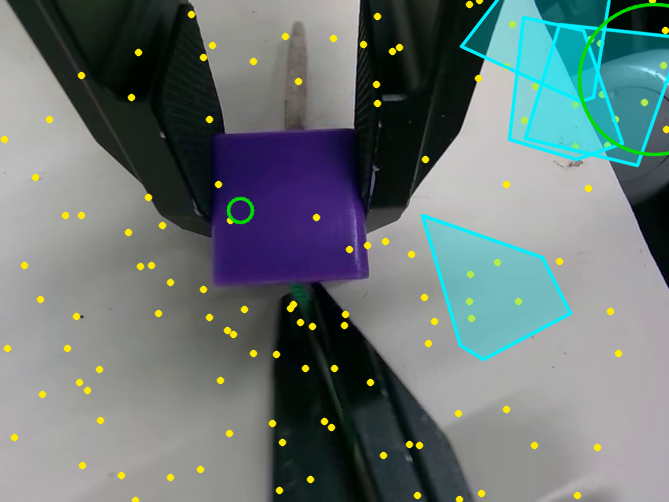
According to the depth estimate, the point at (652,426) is 10 cm from the camera.
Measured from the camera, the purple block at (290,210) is 7 cm away.
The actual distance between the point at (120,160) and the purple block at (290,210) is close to 3 cm.
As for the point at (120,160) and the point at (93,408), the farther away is the point at (93,408).
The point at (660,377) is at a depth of 10 cm.
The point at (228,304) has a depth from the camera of 10 cm.
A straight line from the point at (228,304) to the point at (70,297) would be 4 cm long.
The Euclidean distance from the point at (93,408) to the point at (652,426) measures 14 cm.
